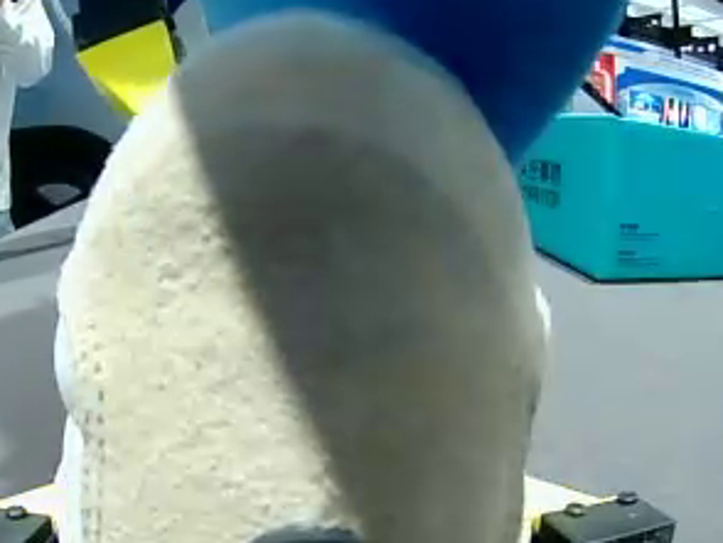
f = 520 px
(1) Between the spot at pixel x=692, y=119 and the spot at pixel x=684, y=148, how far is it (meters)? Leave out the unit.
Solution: 7.736
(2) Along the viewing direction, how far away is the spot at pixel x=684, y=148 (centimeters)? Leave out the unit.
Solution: 39.3
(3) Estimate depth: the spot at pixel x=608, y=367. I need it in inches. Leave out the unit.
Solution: 10.3
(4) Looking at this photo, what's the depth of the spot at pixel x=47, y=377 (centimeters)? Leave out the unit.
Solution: 22.2
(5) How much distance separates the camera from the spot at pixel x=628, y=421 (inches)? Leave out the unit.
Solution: 8.1
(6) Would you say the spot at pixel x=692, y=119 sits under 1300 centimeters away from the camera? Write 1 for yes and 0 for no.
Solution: 1
